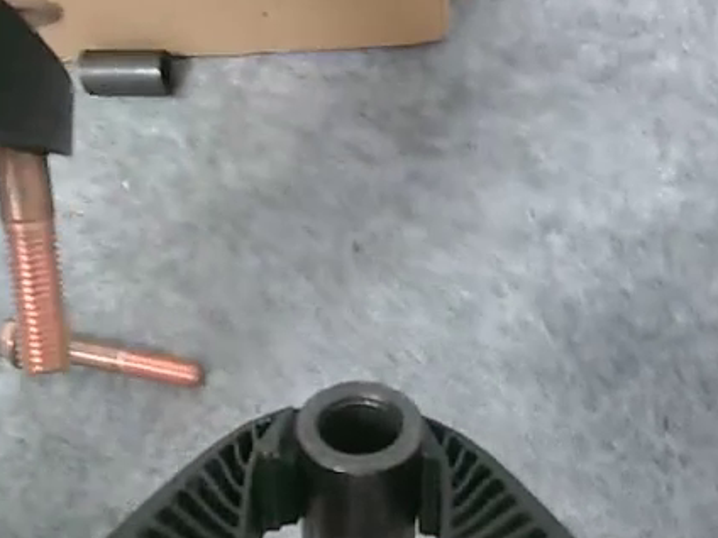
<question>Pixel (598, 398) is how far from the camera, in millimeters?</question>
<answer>257 mm.</answer>
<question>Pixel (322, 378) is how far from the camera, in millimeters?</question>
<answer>274 mm.</answer>
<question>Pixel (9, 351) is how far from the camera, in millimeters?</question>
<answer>293 mm.</answer>
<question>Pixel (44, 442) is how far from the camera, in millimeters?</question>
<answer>280 mm.</answer>
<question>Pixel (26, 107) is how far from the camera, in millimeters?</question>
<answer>107 mm.</answer>
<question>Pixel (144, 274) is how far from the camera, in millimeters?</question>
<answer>298 mm.</answer>
